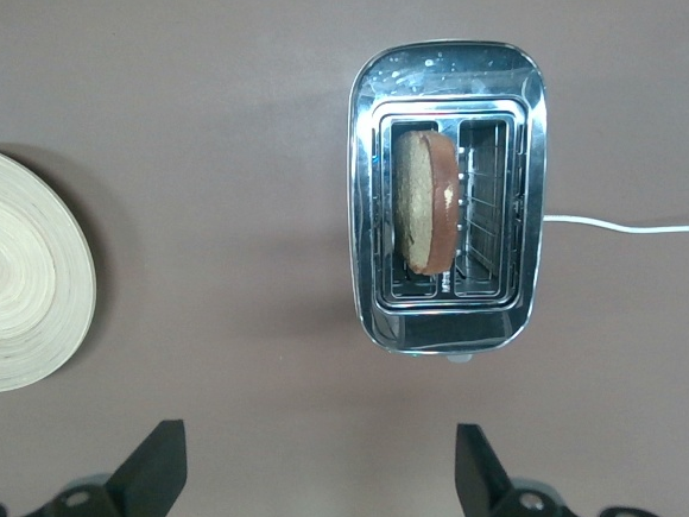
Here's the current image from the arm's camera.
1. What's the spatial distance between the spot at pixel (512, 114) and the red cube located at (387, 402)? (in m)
Not in the image
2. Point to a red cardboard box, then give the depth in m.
Not visible
